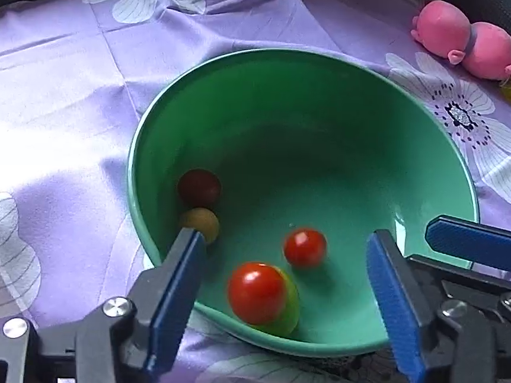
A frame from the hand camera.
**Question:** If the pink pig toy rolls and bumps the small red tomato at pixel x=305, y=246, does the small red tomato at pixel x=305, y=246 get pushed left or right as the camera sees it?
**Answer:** Left

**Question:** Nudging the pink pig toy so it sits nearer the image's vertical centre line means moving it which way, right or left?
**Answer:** Left

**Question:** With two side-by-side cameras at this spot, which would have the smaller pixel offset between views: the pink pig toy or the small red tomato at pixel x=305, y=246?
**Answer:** The pink pig toy

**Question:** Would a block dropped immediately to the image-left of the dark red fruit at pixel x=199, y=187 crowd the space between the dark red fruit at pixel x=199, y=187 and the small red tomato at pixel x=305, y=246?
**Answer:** No

